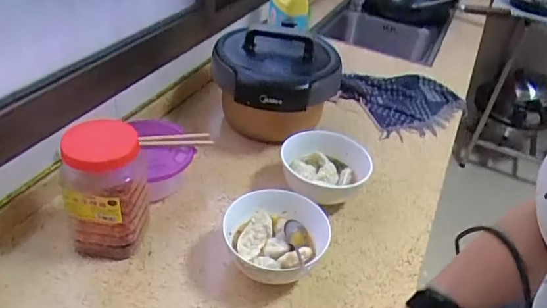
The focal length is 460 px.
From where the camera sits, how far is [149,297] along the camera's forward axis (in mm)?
648

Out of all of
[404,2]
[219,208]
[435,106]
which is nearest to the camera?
[219,208]

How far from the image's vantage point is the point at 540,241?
1.286ft

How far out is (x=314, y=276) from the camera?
704mm

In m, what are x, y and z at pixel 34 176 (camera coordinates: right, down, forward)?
(-0.394, 0.036, 0.758)

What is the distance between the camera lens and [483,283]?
0.40 m

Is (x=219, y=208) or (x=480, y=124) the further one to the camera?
(x=480, y=124)

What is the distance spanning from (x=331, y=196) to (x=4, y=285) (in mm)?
511

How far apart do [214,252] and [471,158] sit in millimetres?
2119

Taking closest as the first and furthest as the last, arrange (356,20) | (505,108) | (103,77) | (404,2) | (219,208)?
(219,208) → (103,77) → (356,20) → (404,2) → (505,108)

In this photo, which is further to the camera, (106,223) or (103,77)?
(103,77)

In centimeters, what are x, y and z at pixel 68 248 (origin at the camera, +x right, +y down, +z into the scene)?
(-31.2, 14.3, 69.8)

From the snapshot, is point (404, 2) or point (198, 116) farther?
point (404, 2)

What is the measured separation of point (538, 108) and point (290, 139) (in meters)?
2.03

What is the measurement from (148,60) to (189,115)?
208 millimetres

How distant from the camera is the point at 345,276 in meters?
0.71

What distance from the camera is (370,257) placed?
29.21 inches

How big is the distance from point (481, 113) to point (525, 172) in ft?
1.87

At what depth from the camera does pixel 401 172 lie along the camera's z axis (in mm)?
945

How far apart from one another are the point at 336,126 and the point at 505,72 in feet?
4.66

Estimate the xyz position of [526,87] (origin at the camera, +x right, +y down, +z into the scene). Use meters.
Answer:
(1.240, -0.327, 2.255)

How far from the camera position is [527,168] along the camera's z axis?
99.96 inches

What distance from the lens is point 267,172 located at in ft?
3.08
